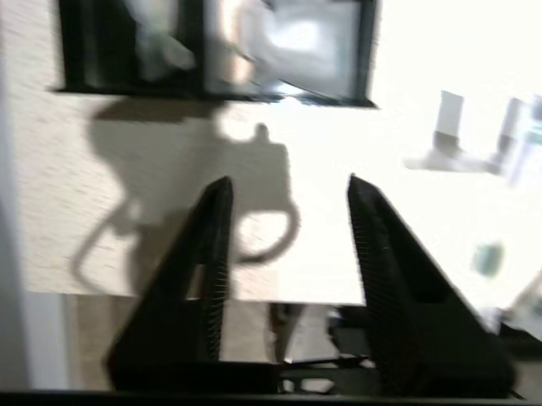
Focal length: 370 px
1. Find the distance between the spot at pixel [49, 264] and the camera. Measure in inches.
It's 12.3 in away.
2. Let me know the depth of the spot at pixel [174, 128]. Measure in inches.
Looks like 11.6 in.
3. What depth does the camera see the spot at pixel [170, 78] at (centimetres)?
It's about 26.4 cm away.
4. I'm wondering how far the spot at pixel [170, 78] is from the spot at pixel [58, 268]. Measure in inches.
That's roughly 7.5 in.
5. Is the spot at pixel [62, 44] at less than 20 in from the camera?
yes
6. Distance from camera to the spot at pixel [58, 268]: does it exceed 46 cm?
no
